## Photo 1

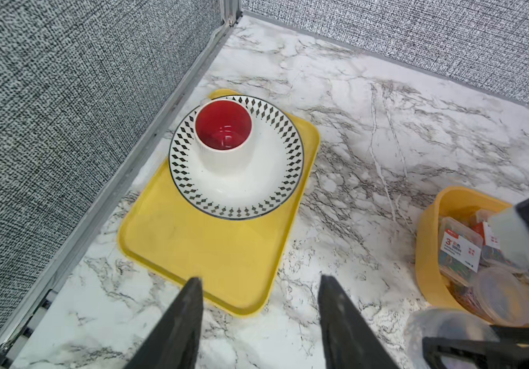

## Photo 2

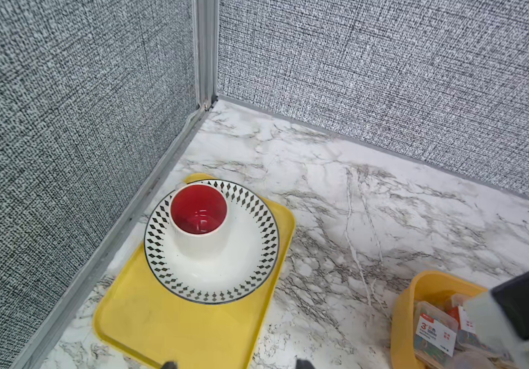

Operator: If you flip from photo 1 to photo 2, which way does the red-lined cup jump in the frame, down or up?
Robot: down
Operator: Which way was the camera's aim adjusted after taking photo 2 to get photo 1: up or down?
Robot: down
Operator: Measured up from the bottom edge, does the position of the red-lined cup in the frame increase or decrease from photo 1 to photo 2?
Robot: decrease
